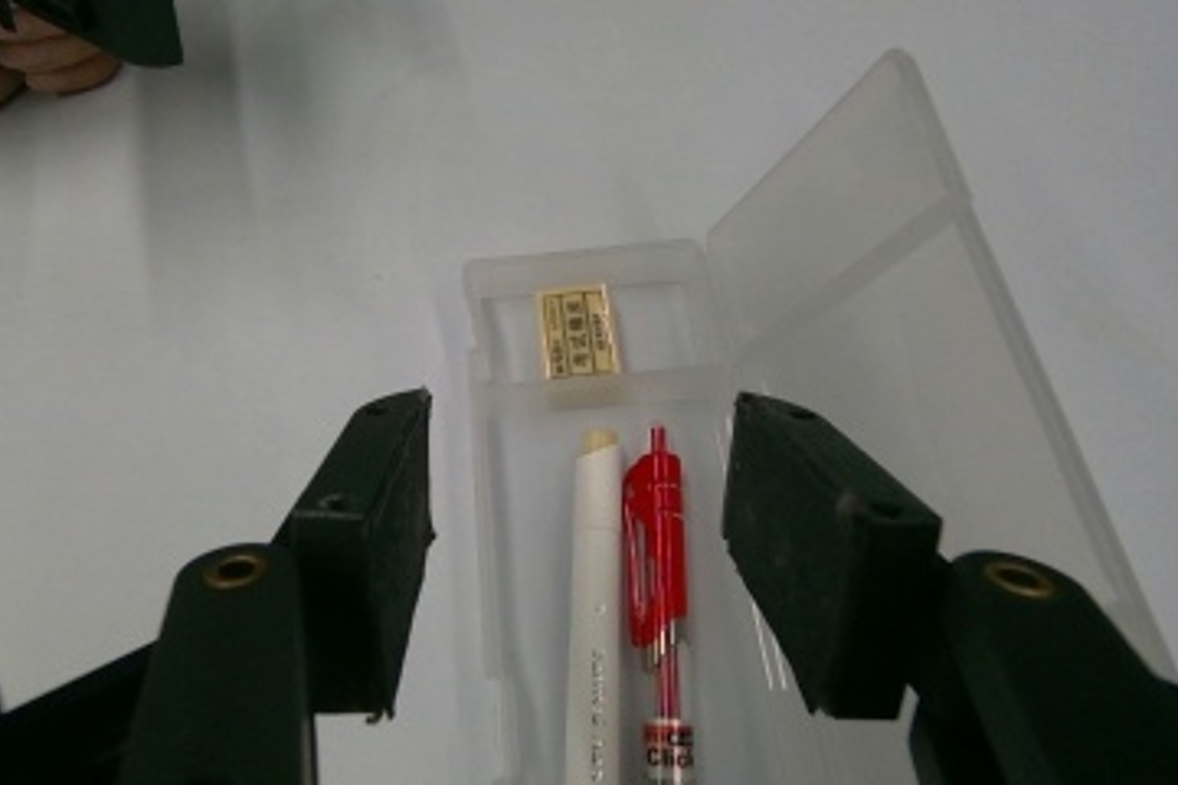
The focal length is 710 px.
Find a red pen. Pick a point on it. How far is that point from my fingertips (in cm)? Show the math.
Where the fingertips would meet: at (565, 433), depth ≈ 11.2 cm
Red pen: at (652, 488), depth ≈ 18.8 cm
Forward = object depth - fingertip depth = 18.8 - 11.2 = 7.6 cm
Right of the fingertips ≈ 2.9 cm
Down from the fingertips ≈ 1.9 cm
Straight-line distance = √(forward² + right² + down²) = √(7.6² + 2.9² + 1.9²) = 8.4 cm
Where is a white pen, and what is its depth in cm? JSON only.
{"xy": [593, 613], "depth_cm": 18.1}
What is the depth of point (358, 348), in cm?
22.5
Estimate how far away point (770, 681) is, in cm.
17.8
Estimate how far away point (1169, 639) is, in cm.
17.5
